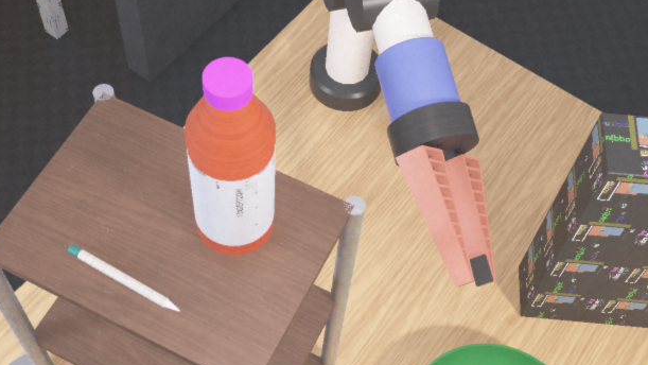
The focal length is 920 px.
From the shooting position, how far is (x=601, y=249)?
89.9cm

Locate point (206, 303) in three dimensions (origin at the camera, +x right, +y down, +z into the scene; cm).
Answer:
(-8.5, 8.7, 65.9)

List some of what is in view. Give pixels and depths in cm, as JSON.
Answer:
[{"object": "pen", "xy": [121, 277], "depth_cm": 65.8}, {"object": "bottle", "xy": [231, 160], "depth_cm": 57.6}]

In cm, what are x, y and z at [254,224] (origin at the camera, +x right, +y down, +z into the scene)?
(-4.9, 3.0, 65.0)

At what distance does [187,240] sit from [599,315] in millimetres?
541

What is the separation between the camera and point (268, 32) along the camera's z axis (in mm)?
2461

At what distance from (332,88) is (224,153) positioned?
594mm

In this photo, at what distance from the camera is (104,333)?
2.685 feet

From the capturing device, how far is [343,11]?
1052 millimetres

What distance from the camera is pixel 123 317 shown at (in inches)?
25.58

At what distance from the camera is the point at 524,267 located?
1047 millimetres

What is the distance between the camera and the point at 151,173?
2.342ft

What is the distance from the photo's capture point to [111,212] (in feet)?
2.276
